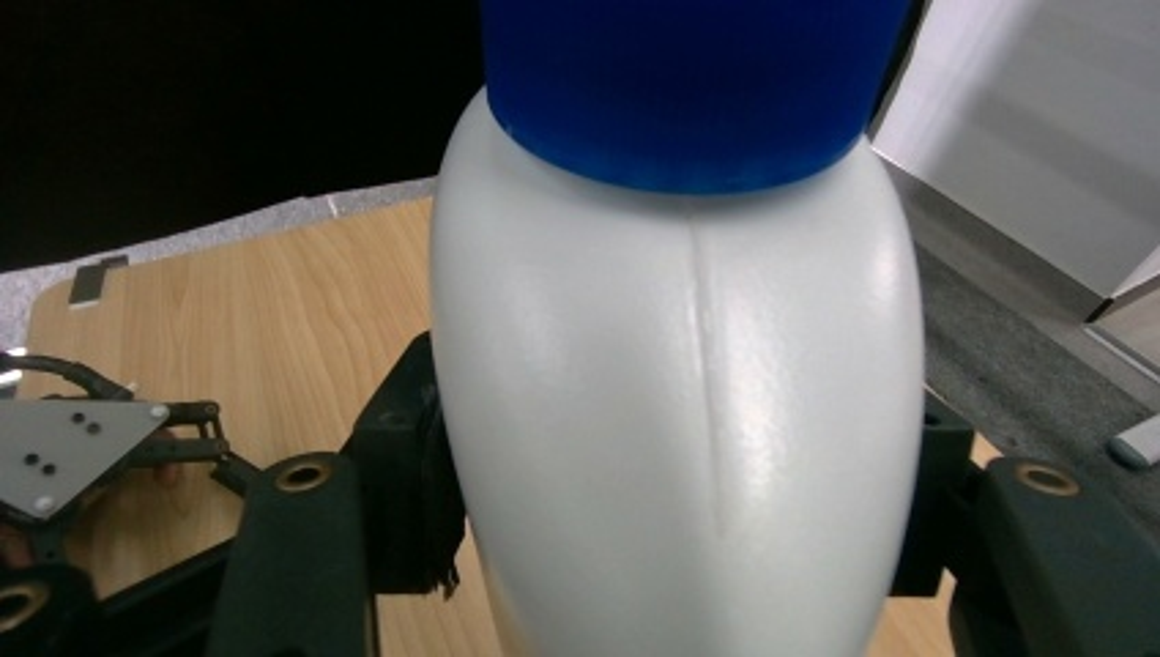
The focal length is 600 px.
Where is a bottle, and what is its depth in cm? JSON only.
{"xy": [685, 411], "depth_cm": 5.7}
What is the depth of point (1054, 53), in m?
1.250
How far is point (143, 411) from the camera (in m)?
0.269
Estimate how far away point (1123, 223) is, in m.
1.241
